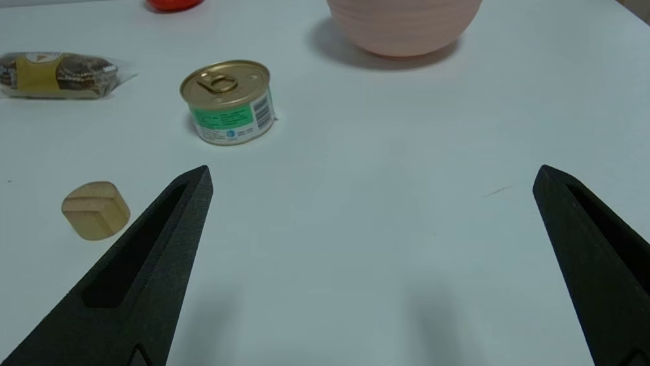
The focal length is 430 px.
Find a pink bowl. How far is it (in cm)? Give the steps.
Location: (399, 23)
Edges: (329, 8), (478, 8)
Size in pixels = 478 - 329 = 149 px
Real size ≈ 12.2 cm
Distance = focal length × real size / size in pixels = 430 × 12.2 / 149 = 35.2 cm
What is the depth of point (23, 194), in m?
0.295
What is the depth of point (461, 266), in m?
0.226
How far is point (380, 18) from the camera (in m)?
0.334
